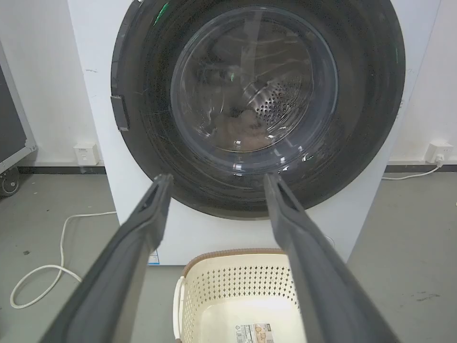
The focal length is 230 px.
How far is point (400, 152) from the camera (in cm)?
109.6
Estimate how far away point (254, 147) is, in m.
0.521
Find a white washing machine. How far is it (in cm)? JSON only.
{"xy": [244, 88], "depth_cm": 45.8}
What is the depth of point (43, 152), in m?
1.100
